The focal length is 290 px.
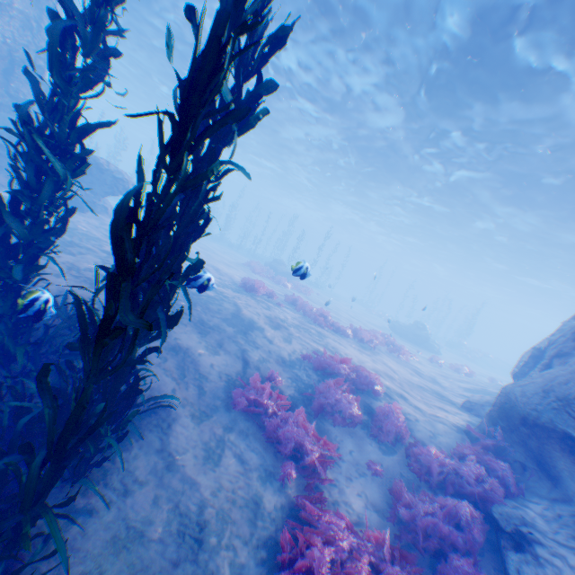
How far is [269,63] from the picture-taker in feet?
57.9

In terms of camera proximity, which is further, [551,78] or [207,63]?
[551,78]

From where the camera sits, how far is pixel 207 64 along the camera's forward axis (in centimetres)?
218

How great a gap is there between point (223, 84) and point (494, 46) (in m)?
13.7

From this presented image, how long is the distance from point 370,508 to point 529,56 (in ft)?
49.9

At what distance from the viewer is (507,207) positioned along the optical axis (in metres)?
21.5

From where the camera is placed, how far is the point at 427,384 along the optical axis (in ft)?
42.6

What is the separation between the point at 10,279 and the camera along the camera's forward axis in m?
4.24

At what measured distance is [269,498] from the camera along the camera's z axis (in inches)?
205

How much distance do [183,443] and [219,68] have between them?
18.8 ft

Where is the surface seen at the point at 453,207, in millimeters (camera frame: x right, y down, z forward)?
(15054, -7221, 26109)

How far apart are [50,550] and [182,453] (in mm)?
2082

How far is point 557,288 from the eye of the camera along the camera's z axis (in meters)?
35.4

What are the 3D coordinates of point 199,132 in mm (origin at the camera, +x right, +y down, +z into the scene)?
(-1059, -1873, 3475)

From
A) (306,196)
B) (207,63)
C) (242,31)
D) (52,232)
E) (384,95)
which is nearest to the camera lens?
(242,31)

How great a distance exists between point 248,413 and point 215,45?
656 cm

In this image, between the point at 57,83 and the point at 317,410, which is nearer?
the point at 57,83

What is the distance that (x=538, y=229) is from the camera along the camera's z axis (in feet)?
74.4

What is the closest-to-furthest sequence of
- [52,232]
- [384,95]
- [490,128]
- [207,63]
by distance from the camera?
[207,63], [52,232], [490,128], [384,95]

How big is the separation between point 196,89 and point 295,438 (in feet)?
21.2

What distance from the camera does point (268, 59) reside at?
11.8ft

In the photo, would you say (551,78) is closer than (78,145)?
Yes

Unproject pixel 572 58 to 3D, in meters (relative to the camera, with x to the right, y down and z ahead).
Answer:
(9.67, -7.75, 9.74)
